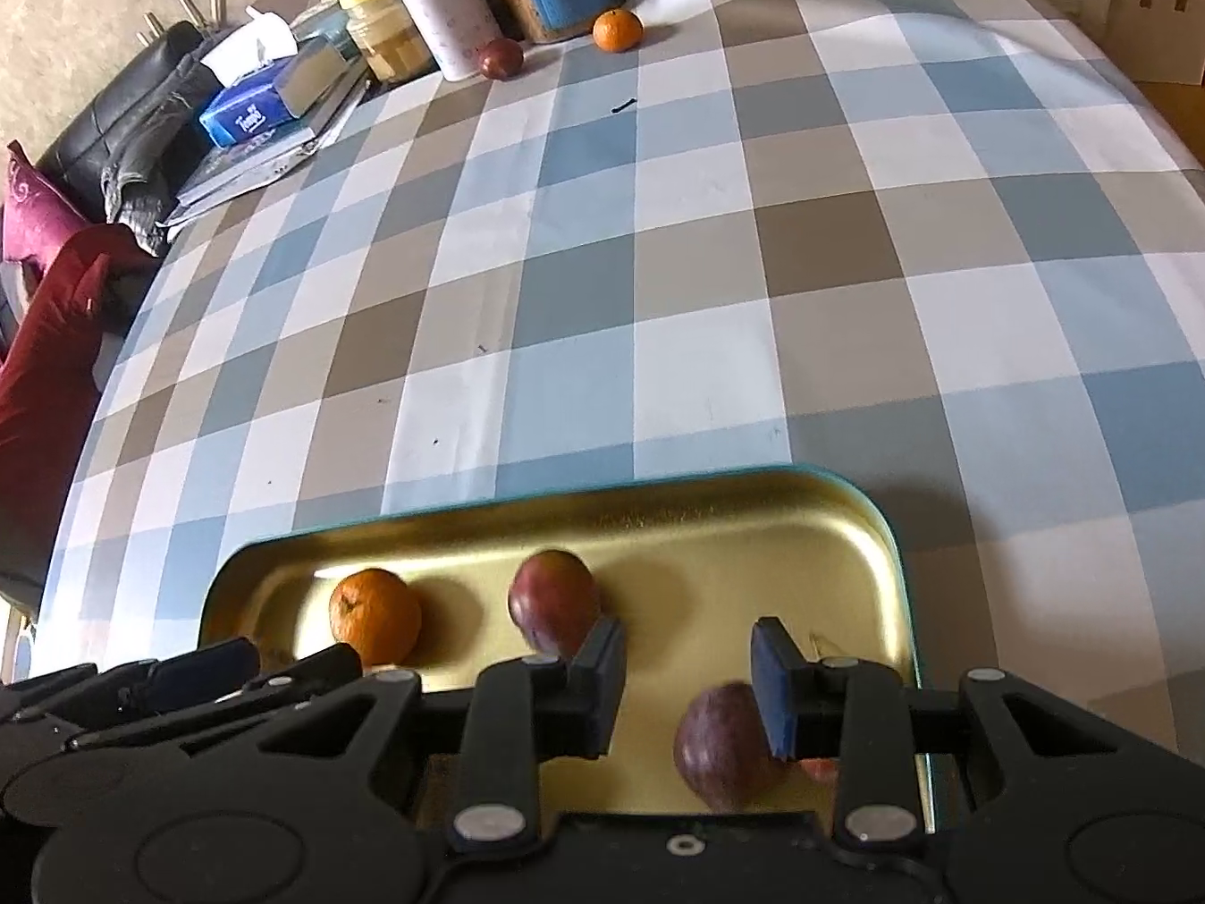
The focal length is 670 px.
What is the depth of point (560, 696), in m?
0.098
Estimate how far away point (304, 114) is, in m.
0.536
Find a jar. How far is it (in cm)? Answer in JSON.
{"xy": [382, 26], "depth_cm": 47.2}
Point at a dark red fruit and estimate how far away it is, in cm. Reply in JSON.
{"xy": [555, 607], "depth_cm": 21.3}
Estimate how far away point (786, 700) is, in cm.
9.8
